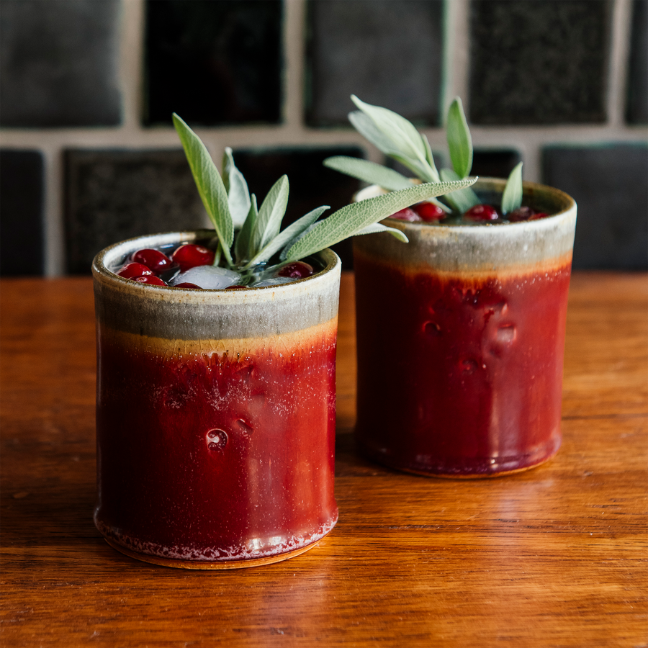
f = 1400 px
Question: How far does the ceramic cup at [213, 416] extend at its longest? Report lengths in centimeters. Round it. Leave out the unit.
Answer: 11

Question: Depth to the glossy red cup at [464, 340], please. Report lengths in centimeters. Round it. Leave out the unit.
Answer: 52

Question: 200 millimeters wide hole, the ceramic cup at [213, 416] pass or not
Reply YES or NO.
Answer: YES

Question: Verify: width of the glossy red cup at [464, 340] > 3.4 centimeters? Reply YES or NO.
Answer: YES

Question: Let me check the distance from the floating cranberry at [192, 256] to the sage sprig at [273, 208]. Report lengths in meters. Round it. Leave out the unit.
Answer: 0.03

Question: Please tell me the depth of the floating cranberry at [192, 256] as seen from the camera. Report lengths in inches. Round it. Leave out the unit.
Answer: 20

